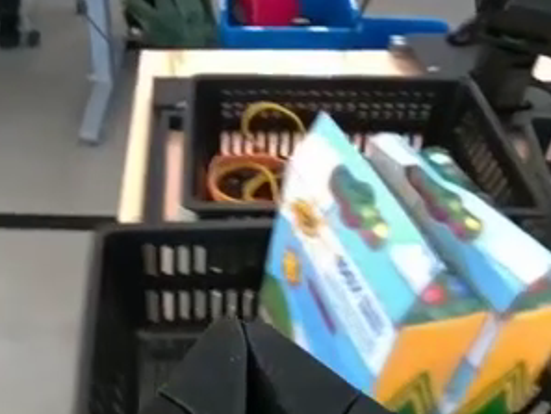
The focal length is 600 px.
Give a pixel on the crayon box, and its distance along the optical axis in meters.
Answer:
[418, 286], 0.152 meters

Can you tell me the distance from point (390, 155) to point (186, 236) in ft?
0.293

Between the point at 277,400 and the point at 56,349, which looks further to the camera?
the point at 56,349

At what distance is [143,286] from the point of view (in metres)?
0.249

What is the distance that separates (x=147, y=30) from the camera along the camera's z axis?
245.5 cm

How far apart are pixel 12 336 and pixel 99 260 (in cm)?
134.1

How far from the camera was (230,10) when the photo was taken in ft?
7.256

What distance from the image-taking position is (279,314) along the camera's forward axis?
8.81 inches

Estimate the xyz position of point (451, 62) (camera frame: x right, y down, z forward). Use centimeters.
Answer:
(20.0, -16.6, 74.4)

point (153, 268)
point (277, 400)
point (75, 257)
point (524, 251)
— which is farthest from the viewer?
point (75, 257)

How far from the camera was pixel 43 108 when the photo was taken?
218.6 centimetres

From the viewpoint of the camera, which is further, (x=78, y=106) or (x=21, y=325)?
(x=78, y=106)

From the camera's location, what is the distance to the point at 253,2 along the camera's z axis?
2.192 metres

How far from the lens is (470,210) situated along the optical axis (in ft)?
0.573

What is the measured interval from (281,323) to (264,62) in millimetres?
602

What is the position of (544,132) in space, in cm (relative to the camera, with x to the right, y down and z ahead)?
(13.4, -3.7, 32.9)

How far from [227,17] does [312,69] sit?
1430mm

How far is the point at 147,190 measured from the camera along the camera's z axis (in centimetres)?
55.6
